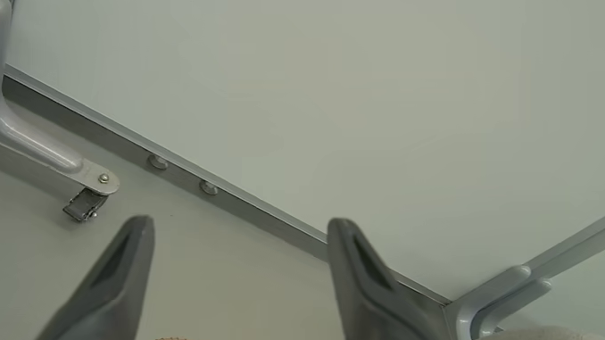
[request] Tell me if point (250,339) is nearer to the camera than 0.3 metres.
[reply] no
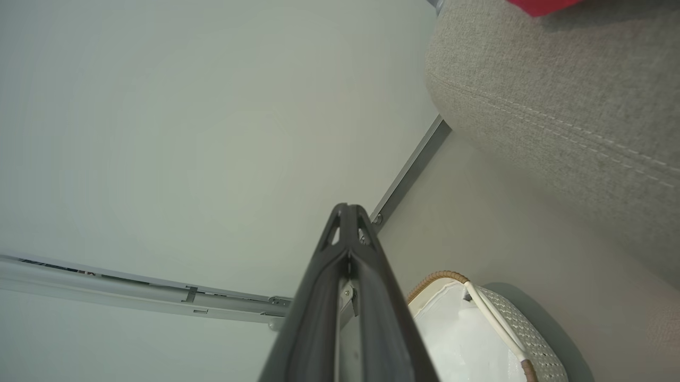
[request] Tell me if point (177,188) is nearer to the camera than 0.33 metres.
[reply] no
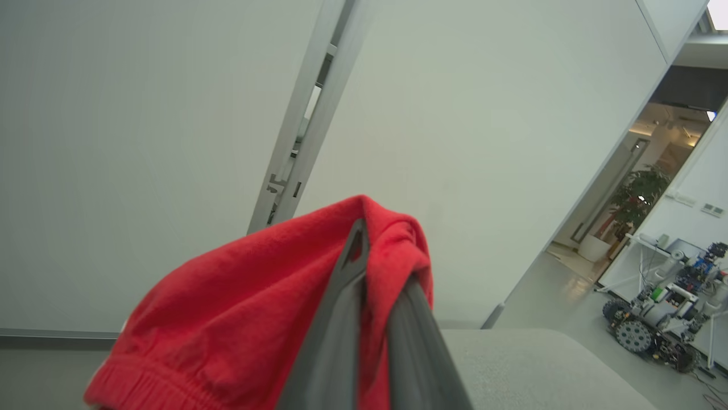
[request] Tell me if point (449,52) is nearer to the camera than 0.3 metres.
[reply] no
